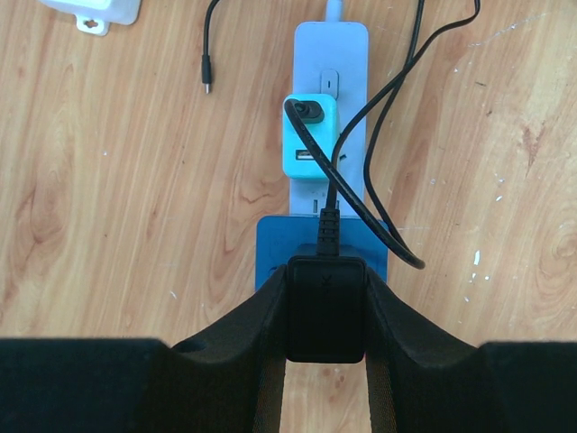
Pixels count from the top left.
### Is the white power strip at column 332, row 41 positioned less than 9 inches from the arm's fingertips? Answer yes or no.
yes

